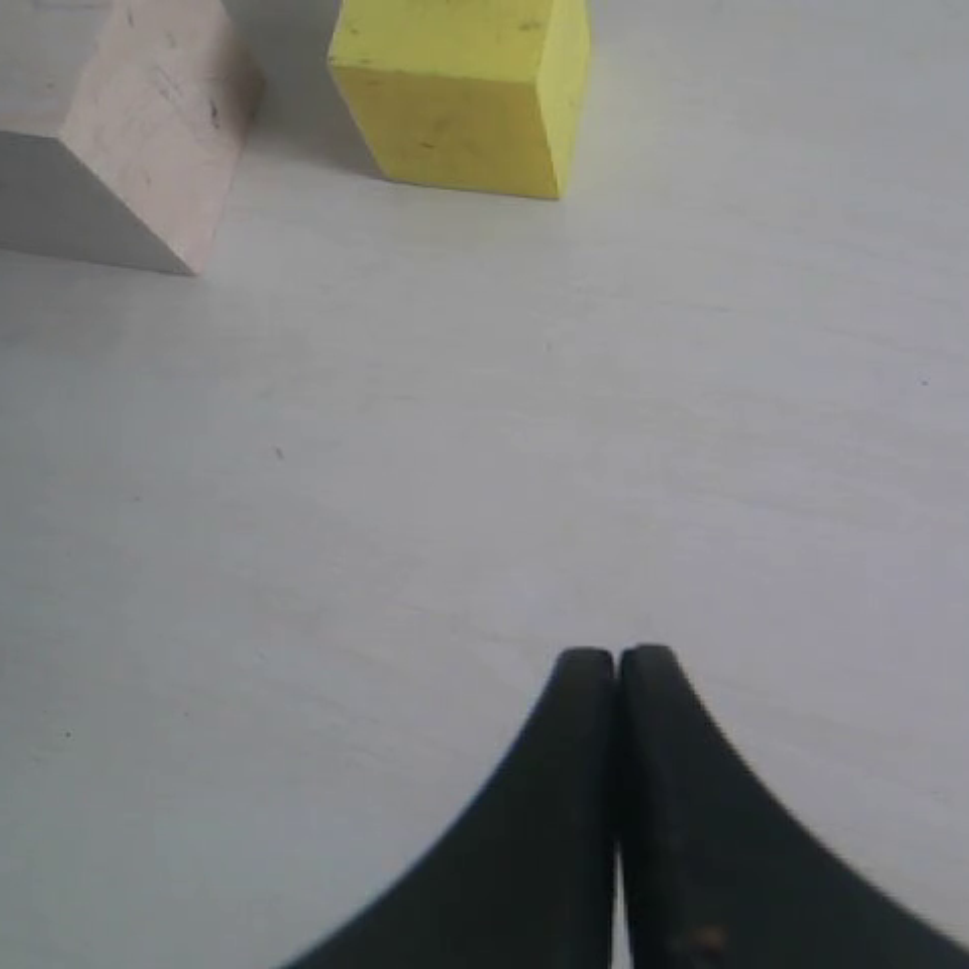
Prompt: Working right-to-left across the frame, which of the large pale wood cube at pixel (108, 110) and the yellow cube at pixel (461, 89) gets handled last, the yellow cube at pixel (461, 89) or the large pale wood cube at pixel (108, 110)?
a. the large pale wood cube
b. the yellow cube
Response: a

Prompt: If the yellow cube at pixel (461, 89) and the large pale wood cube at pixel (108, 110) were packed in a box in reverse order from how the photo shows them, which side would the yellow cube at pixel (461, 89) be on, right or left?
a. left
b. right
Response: a

